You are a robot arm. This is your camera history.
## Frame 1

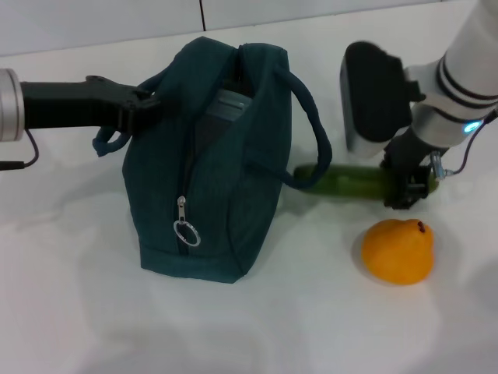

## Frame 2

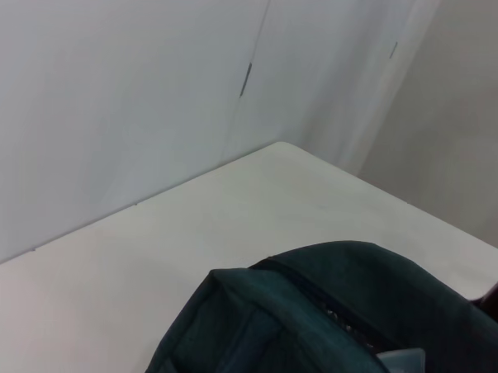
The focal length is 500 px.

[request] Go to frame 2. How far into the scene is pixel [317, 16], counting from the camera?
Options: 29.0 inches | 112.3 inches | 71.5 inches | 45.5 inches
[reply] 29.0 inches
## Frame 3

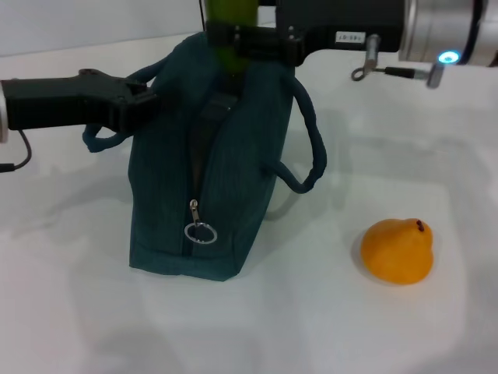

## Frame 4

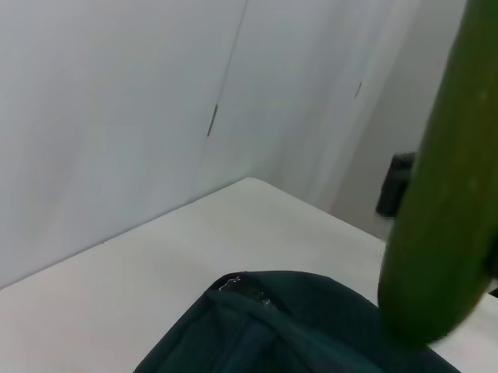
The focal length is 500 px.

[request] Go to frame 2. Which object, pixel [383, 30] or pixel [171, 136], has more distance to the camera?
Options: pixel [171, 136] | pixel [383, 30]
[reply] pixel [383, 30]
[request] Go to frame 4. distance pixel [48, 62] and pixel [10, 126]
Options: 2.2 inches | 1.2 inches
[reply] 2.2 inches
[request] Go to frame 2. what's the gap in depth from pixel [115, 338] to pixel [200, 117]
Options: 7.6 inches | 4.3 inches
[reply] 7.6 inches
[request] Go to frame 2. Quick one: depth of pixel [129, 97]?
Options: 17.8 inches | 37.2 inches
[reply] 17.8 inches
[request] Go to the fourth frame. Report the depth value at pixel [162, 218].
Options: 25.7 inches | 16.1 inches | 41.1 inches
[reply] 25.7 inches
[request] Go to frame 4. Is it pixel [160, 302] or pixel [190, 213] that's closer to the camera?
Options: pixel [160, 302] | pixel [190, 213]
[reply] pixel [160, 302]
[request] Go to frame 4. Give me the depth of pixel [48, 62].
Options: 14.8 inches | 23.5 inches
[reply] 14.8 inches
